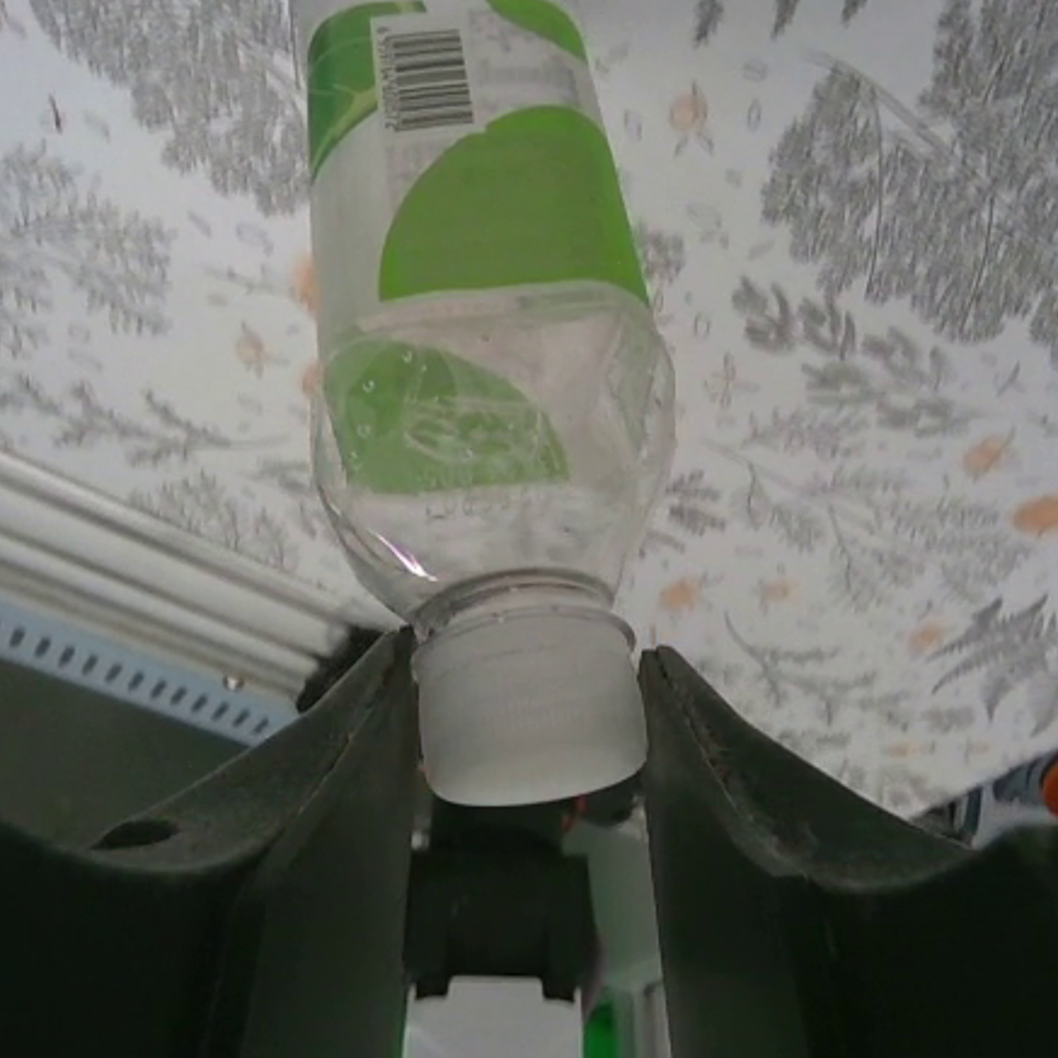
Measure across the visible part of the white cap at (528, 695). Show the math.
True size ~ 2.4 cm
Endpoints: (520, 613), (540, 800)
Size in the image = sqrt((540 - 520)**2 + (800 - 613)**2) = 188 px
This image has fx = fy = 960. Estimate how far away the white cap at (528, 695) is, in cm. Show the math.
Depth = focal length * true size / size in the image = 960 * 2.4 / 188 = 12.3 cm
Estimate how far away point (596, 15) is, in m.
0.245
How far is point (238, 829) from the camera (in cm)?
7.3
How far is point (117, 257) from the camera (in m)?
0.296
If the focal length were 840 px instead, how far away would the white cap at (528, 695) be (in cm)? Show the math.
Depth = focal length * true size / size in the image = 840 * 2.4 / 188 = 10.7 cm
